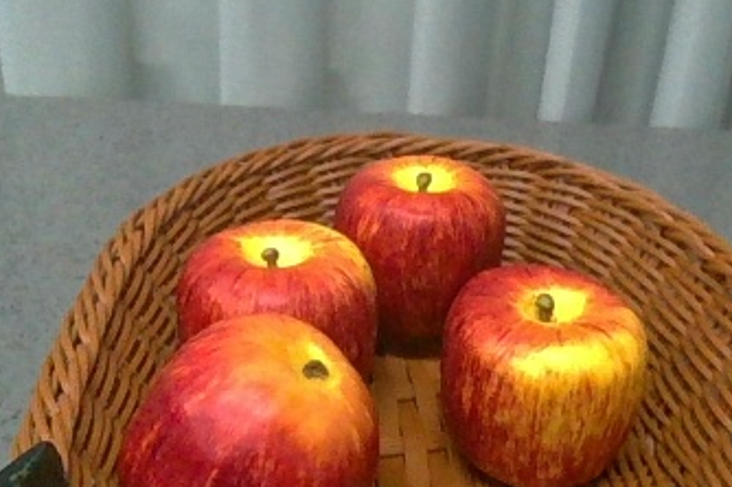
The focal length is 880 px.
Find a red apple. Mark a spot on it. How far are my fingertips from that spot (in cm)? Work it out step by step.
Where the fingertips would meet: pixel (416, 456), depth ≈ 10.2 cm
Red apple: pixel (292, 268), depth ≈ 29.5 cm
Ahead = object depth - fingertip depth = 29.5 - 10.2 = 19.3 cm
Right of the fingertips ≈ -2.5 cm
Down from the fingertips ≈ -2.2 cm
Total distance = √(ahead² + right² + down²) = √(19.3² + (-2.5)² + (-2.2)²) = 19.6 cm
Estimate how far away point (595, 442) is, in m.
0.279
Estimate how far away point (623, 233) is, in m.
0.378
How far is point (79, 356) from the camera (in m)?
0.270
